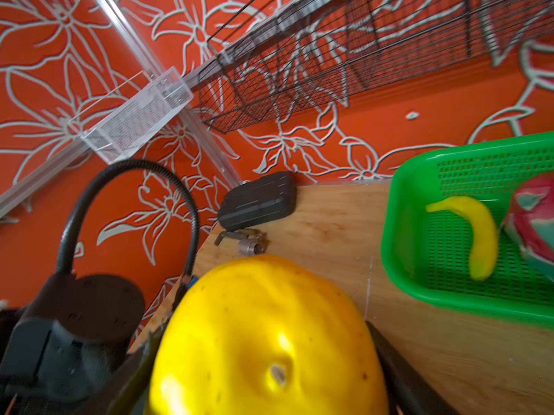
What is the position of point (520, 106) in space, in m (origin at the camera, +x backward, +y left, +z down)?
(-0.394, -0.395, -0.153)

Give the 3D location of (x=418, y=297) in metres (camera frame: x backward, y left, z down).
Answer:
(-0.299, -0.175, 0.104)

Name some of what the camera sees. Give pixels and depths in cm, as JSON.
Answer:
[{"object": "banana", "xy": [476, 234], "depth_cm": 37.1}, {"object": "green basket", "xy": [409, 201], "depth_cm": 44.0}, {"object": "round yellow fruit", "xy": [265, 341], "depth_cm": 6.9}]

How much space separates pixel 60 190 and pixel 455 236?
2.824ft

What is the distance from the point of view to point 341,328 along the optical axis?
0.074 meters

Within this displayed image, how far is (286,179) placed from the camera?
0.673m

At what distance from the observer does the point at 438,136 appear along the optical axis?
18.99 inches

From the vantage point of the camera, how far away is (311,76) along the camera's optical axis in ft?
1.654

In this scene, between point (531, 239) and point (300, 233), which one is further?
point (300, 233)

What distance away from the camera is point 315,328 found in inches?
2.81

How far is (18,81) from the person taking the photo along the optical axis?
48.5 centimetres

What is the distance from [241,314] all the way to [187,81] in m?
0.733

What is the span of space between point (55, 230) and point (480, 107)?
93.4 cm

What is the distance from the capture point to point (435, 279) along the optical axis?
1.265 ft

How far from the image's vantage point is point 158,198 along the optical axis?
0.731 metres

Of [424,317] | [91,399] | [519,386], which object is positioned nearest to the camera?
[91,399]

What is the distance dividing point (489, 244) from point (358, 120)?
0.324 metres

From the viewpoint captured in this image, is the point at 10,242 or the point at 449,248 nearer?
the point at 449,248
